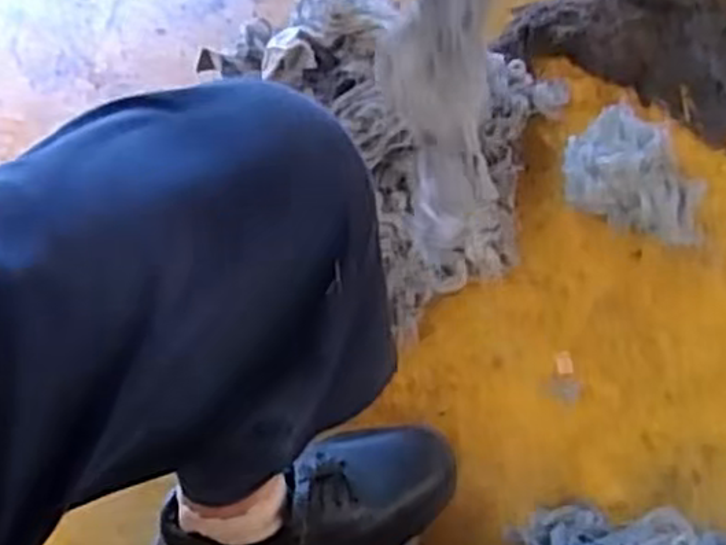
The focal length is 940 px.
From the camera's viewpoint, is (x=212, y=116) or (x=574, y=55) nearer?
(x=212, y=116)

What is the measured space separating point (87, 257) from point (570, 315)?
0.633 metres

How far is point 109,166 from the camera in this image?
0.419m

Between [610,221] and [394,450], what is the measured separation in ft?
1.182

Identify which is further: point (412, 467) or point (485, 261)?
point (485, 261)

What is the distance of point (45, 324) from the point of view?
397mm

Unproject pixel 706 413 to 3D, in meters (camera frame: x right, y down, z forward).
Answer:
(0.329, 0.136, 0.887)

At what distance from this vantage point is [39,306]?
1.300ft

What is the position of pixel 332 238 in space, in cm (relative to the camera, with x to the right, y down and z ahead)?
(-1.3, -1.5, 41.5)

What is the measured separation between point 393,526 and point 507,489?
0.413 feet

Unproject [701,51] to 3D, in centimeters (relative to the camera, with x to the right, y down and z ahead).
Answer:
(39.6, -25.8, 109.2)

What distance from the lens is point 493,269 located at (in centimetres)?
95.8

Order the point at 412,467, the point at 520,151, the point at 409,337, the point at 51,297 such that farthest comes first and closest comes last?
the point at 520,151 > the point at 409,337 > the point at 412,467 > the point at 51,297

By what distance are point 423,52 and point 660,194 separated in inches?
15.31

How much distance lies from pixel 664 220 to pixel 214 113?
2.150ft

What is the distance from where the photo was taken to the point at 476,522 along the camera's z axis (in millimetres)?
828

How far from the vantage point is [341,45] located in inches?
36.47

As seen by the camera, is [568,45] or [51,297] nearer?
[51,297]

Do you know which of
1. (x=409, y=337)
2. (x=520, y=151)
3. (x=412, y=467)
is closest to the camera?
(x=412, y=467)

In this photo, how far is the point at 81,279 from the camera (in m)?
0.398

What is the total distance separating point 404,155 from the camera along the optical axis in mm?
915

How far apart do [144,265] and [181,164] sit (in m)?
0.049

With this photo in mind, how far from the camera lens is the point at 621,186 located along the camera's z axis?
38.11 inches
